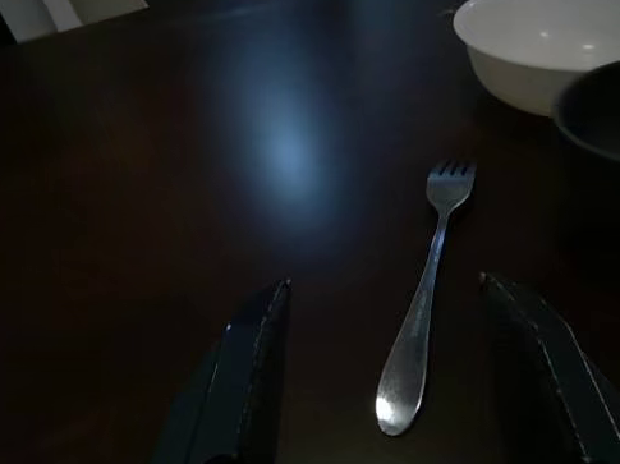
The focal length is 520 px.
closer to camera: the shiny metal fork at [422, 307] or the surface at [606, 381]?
surface at [606, 381]
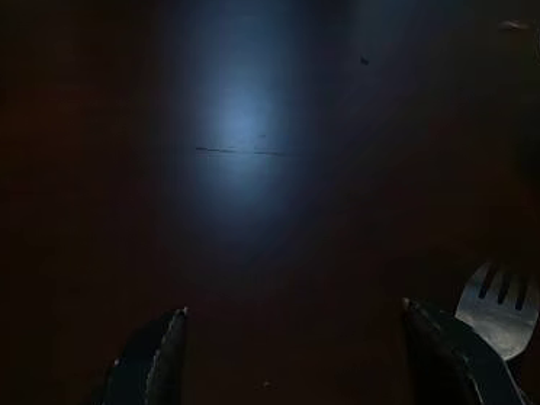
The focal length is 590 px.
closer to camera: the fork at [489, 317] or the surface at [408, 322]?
surface at [408, 322]
